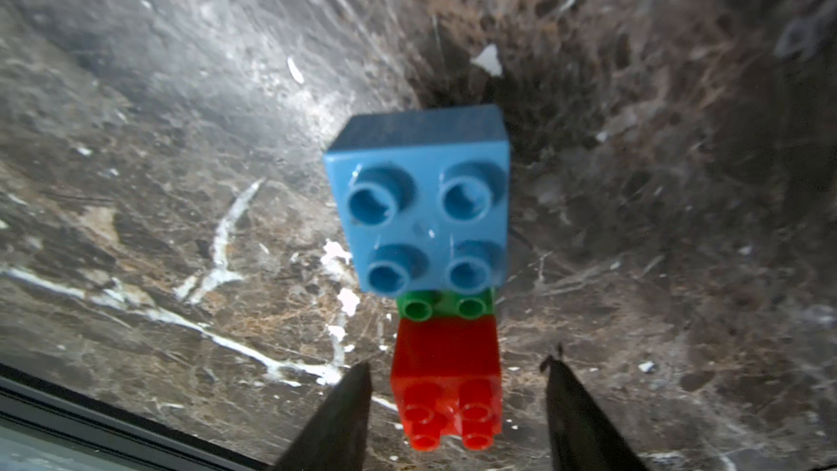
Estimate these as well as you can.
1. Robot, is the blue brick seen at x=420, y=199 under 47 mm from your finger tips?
nope
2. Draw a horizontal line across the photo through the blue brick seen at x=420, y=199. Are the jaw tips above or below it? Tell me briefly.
In the photo, the jaw tips are below the blue brick seen at x=420, y=199.
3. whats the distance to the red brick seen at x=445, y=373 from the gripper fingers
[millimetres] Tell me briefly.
From the fingertips, the distance to the red brick seen at x=445, y=373 comes to 9 mm.
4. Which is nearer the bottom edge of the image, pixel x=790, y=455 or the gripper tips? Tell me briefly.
Pixel x=790, y=455 is closer to the bottom edge than the gripper tips.
